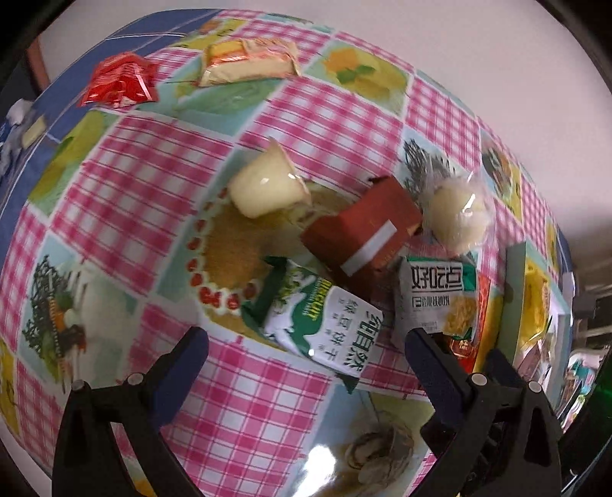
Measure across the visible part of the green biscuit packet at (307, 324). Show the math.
Physical span ≈ 4.1 cm
Edges: (292, 352), (332, 283)
Span in pixels = √((332 − 292)² + (352 − 283)²) = 80 px
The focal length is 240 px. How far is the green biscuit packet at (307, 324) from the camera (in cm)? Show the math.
Distance from the camera = focal length × physical span / span in pixels = 240 × 4.1 / 80 = 12.3 cm
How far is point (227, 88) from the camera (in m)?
0.165
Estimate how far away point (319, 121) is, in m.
0.177
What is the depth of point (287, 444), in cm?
11.7
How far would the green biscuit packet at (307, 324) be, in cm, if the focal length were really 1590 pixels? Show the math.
Distance from the camera = focal length × physical span / span in pixels = 1590 × 4.1 / 80 = 81.5 cm
